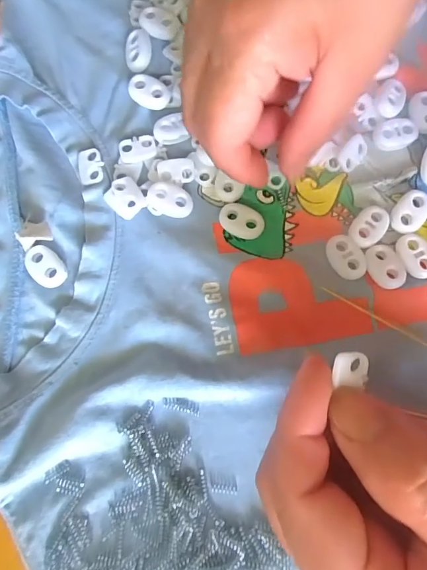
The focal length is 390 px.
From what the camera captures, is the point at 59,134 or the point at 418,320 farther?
the point at 59,134

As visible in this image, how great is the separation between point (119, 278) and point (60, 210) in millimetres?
45

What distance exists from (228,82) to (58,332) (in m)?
0.129

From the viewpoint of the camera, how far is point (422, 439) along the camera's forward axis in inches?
4.15

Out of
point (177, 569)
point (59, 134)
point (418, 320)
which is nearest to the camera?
point (177, 569)

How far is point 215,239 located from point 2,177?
0.115m

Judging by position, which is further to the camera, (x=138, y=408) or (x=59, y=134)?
(x=59, y=134)

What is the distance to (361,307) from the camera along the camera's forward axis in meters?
0.181

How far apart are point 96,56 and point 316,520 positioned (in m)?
0.235

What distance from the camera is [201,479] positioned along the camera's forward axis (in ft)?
0.556

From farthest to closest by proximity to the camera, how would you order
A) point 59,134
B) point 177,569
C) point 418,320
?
point 59,134 > point 418,320 > point 177,569

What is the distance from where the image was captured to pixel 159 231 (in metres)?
0.190

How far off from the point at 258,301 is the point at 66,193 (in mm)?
109

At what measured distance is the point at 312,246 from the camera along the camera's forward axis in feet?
0.626

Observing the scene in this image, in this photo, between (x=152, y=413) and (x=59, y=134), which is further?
(x=59, y=134)

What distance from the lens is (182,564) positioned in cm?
15.8

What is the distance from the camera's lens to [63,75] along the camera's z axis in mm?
212

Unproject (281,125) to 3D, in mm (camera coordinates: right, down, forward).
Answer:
(30, -71, 173)

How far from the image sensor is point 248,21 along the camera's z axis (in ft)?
0.393

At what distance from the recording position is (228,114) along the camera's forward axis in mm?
139

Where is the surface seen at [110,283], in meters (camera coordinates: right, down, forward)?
(-0.049, -0.001, 0.187)

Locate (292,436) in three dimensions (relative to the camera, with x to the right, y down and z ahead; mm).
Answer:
(23, 44, 114)

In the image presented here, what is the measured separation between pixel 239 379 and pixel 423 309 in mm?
91
